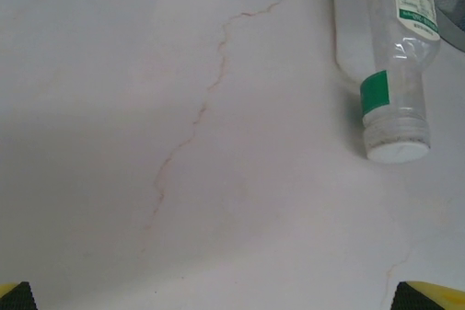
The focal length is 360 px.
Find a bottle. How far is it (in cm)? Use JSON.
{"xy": [387, 41], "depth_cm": 24.9}
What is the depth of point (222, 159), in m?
0.220
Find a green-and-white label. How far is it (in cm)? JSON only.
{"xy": [416, 10], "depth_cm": 24.8}
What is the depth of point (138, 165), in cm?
19.7
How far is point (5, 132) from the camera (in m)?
0.176
